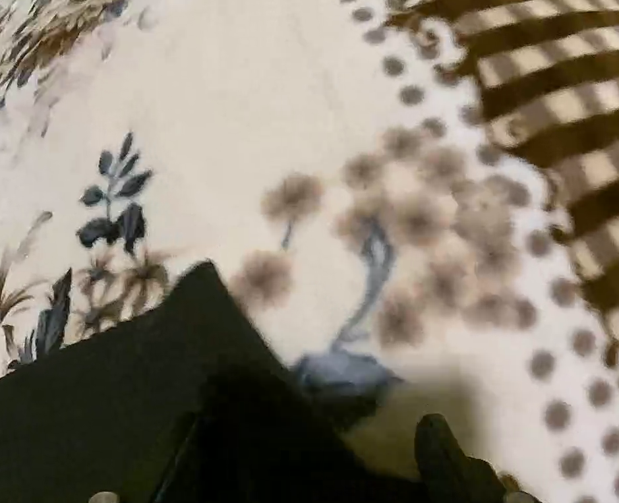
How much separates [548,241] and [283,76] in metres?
0.132

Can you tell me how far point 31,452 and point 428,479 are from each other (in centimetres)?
18.0

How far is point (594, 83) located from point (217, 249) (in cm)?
17.9

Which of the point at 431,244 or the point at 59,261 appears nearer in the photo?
the point at 431,244

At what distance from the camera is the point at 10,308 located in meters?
0.187

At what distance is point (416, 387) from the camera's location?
120mm

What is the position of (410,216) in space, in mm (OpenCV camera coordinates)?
(35, -13, 138)

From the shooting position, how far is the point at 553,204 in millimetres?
126

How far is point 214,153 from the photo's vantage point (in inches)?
6.72

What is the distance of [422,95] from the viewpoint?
15.1cm

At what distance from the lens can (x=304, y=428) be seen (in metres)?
0.123

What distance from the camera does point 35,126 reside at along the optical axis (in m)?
0.239

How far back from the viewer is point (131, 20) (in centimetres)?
24.4

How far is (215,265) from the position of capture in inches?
6.03

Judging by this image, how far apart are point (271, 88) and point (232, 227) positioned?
0.070 m

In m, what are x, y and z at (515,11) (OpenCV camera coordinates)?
(0.099, -0.123, 0.153)

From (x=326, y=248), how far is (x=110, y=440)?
0.116 metres

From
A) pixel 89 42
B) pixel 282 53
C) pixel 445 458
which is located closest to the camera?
pixel 445 458

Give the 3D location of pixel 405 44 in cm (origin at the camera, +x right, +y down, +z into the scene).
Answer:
(4.3, -9.6, 16.2)

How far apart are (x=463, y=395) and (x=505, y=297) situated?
0.116ft

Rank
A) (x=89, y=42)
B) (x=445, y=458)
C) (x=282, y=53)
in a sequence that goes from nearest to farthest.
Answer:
(x=445, y=458) < (x=282, y=53) < (x=89, y=42)

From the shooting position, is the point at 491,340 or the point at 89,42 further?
the point at 89,42
